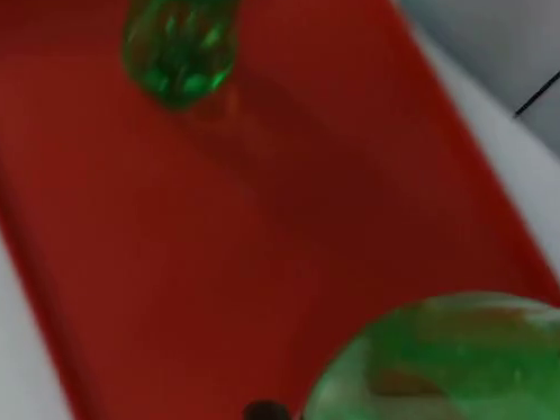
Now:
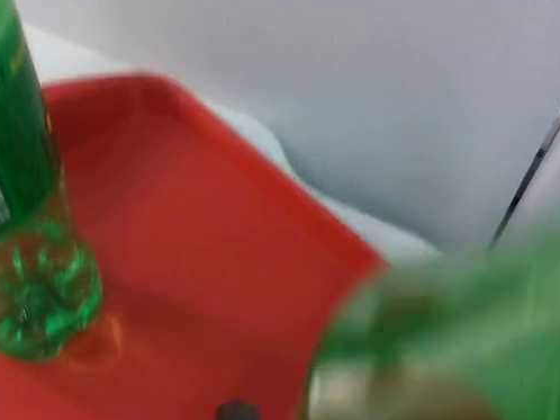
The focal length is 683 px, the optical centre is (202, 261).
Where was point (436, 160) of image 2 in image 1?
[513, 30]
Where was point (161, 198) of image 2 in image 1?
[286, 3]
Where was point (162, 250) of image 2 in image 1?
[279, 48]
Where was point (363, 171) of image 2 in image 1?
[451, 23]
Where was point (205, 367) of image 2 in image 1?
[294, 147]
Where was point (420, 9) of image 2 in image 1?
out of view
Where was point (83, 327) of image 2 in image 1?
[210, 94]
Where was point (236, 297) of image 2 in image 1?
[329, 101]
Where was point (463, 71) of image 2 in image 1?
out of view
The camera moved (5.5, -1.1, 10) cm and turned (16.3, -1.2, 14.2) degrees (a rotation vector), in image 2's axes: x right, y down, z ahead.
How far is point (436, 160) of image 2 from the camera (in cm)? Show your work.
Match in image 1: (513, 30)
Lens distortion: small
With the camera's turn undone = (513, 30) rotated by (-16.3, 1.2, -14.2) degrees = (470, 164)
Shift in x = 470 - 436 = 34 px
Pixels from centre = 470 - 202 = 268 px
Depth = (focal length * move right - pixels from centre * move ahead) / shift = (683 * 5.5 - 268 * 10) / 34 = (3756.5 - 2680) / 34 = 1076.5 / 34 = 31.7 cm
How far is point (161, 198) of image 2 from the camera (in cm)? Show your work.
Match in image 1: (286, 3)
Lens distortion: small
With the camera's turn undone = (286, 3) rotated by (-16.3, 1.2, -14.2) degrees = (256, 193)
Shift in x = 256 - 161 = 95 px
Pixels from centre = 256 - 202 = 54 px
Depth = (focal length * move right - pixels from centre * move ahead) / shift = (683 * 5.5 - 54 * 10) / 95 = (3756.5 - 540) / 95 = 3216.5 / 95 = 33.9 cm
